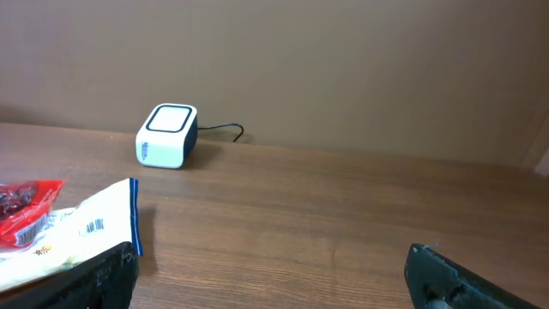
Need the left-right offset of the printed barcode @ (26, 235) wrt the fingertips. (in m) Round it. It's 0.25 m left.
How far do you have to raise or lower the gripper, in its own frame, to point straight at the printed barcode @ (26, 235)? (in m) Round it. It's 0.12 m down in the gripper's frame.
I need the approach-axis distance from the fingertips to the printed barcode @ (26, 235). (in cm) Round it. About 14 cm, forward only.
